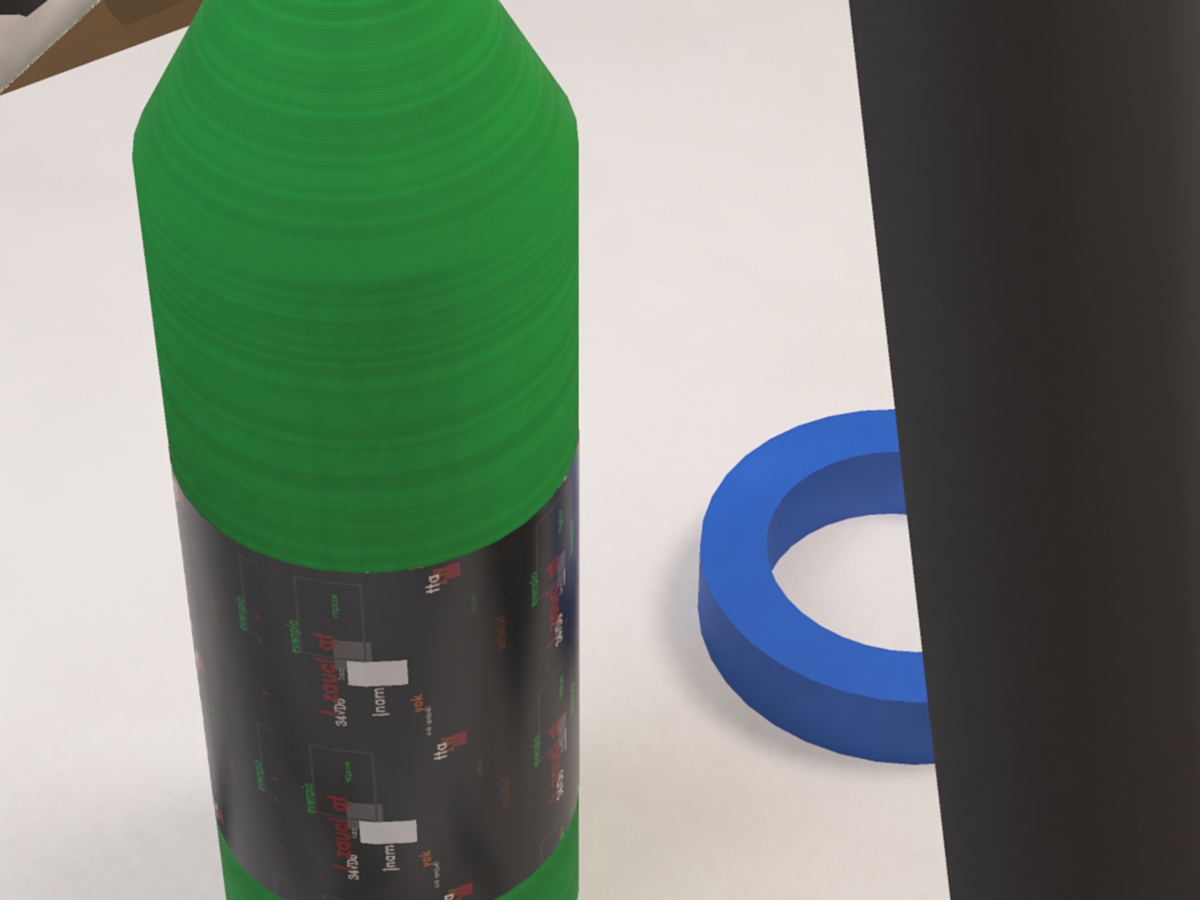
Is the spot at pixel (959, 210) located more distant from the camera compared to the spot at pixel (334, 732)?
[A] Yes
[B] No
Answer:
B
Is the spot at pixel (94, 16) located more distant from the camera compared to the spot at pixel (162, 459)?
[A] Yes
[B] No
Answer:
A
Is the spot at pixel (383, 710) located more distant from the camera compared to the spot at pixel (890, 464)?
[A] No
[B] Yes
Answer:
A
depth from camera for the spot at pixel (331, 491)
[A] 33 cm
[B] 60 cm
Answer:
B
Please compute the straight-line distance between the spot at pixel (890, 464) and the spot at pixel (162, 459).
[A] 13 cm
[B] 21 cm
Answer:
B
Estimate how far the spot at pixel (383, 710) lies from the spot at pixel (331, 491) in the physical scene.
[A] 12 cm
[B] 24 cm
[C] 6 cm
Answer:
C
